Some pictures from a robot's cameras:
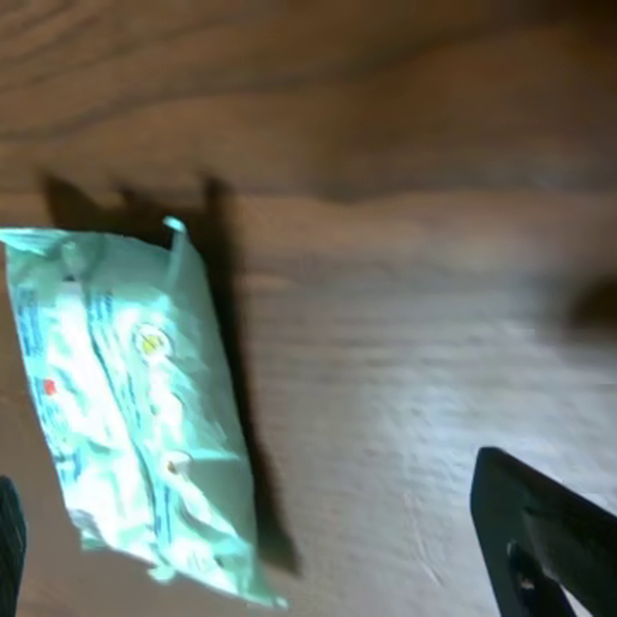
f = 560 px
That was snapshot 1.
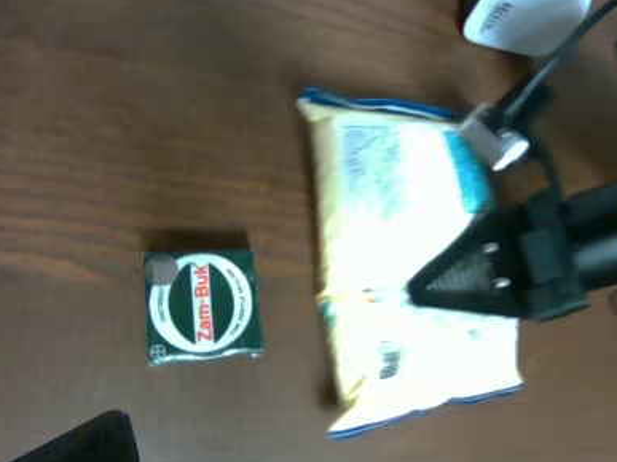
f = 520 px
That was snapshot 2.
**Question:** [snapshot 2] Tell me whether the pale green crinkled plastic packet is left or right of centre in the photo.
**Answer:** Right.

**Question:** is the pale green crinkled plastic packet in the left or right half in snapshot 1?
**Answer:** Left.

